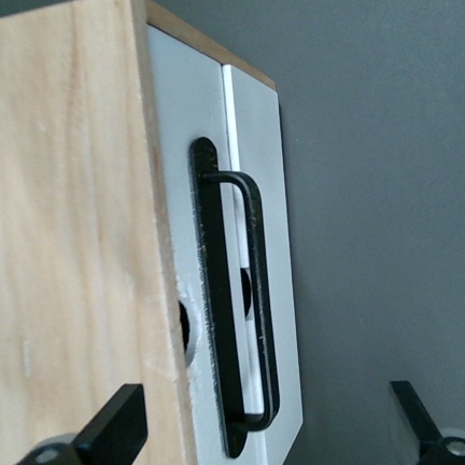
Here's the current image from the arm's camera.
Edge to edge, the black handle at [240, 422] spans 0.038 m.
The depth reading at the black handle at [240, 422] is 0.272 m.
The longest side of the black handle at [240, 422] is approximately 0.165 m.
